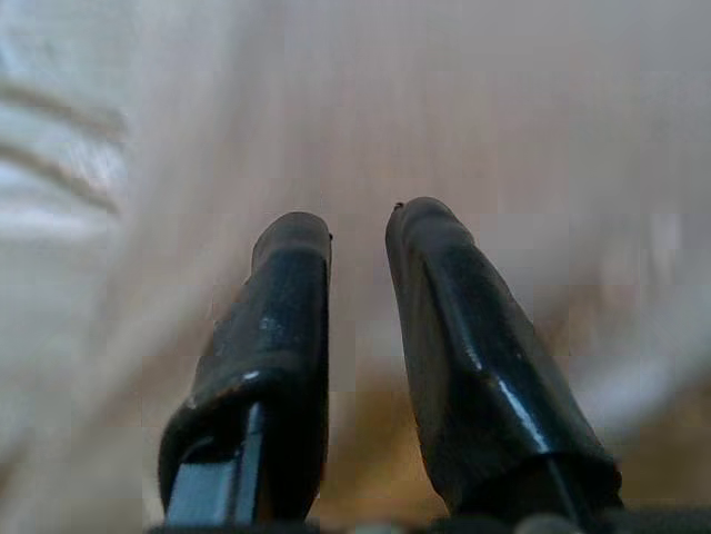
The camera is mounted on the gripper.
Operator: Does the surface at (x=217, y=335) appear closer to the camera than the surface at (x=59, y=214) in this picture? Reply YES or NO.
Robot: YES.
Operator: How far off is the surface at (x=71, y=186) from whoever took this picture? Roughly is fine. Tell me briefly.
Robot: Somewhere near 0.20 m.
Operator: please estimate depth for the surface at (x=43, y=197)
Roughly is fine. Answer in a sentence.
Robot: Its depth is about 0.20 m.
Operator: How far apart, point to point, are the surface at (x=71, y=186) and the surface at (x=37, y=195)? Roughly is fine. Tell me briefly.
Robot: Close to 0.02 m.
